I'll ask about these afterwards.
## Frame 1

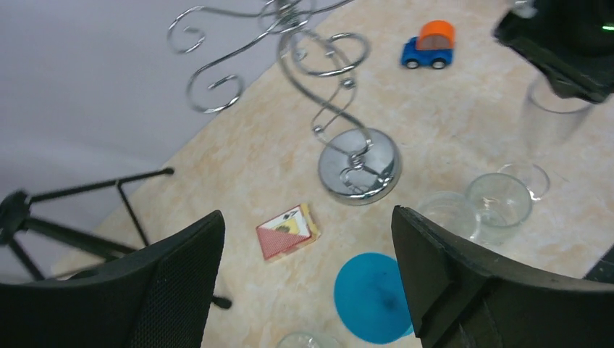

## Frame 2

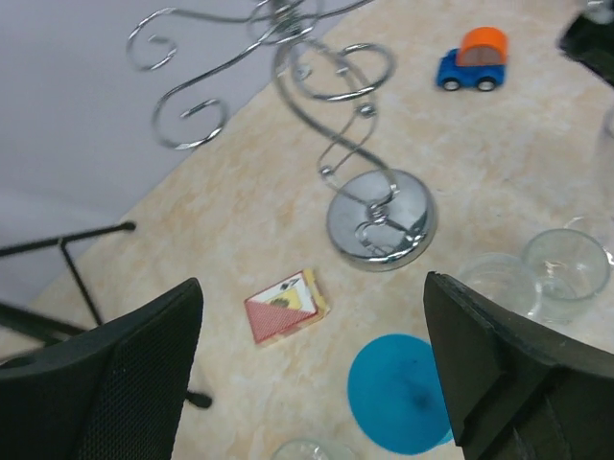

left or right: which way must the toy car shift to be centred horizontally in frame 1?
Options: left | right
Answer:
left
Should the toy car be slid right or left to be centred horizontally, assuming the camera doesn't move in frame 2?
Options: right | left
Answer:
left
